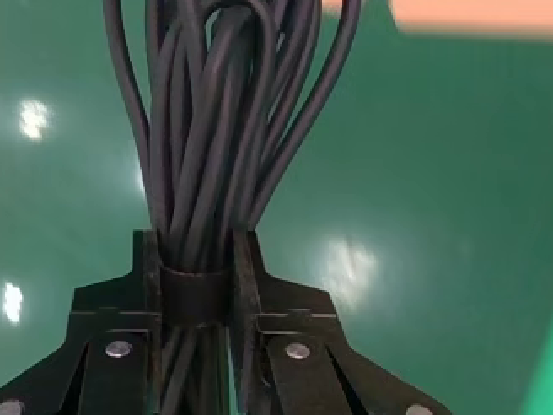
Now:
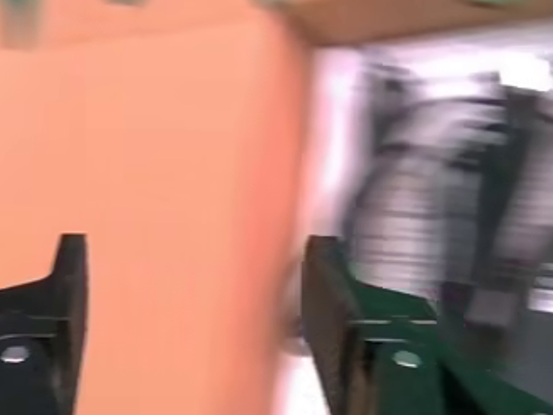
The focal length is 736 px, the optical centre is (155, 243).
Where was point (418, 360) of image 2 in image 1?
on the gripper
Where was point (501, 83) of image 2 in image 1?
out of view
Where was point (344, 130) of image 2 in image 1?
out of view
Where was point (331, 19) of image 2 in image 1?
out of view
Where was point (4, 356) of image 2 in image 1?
on the gripper
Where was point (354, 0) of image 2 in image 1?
out of view
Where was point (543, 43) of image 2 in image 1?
out of view
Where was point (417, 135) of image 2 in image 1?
out of view
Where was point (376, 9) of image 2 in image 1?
out of view
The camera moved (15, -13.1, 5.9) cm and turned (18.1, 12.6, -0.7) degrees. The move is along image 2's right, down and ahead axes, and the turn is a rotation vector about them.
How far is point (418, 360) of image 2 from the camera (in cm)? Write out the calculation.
In image 1: it moves with the camera, so can't triangulate
Estimated depth ≈ 11.7 cm
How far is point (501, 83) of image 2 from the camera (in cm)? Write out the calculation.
In image 1: out of view, so can't triangulate
Estimated depth ≈ 28.8 cm
